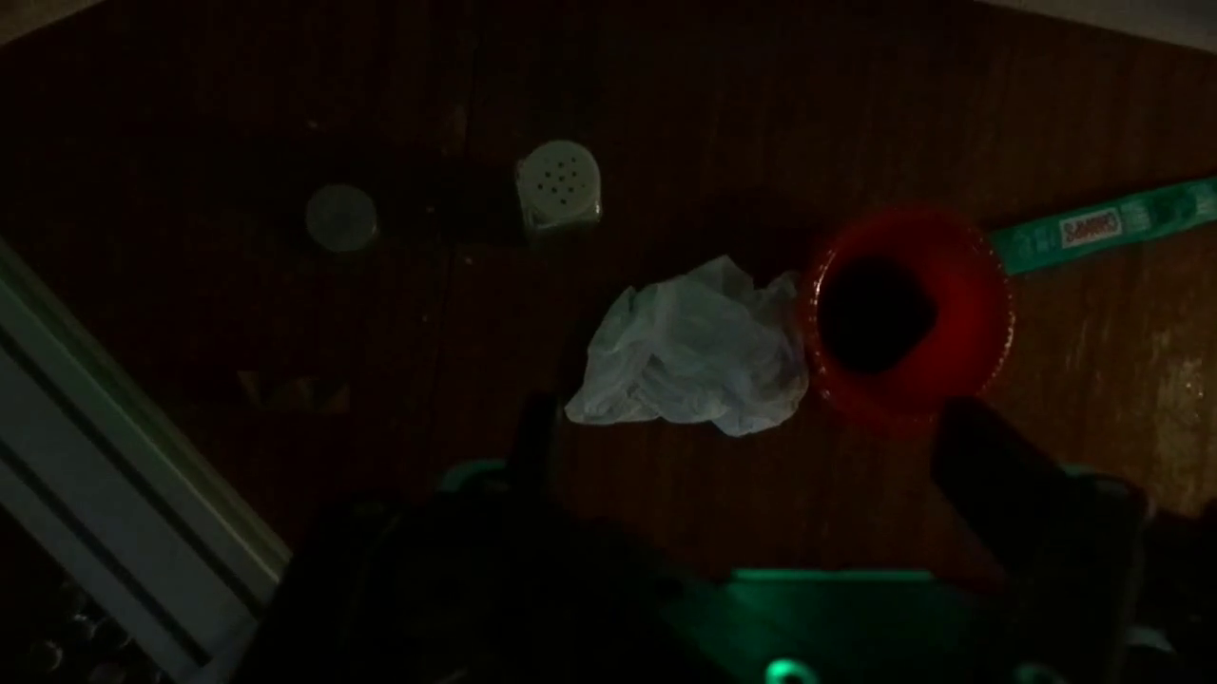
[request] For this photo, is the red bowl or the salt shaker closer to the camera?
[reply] The salt shaker.
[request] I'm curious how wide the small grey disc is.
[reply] 4.3 centimeters.
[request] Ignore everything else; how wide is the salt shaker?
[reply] 4.4 centimeters.
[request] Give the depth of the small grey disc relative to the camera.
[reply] 43.8 centimeters.
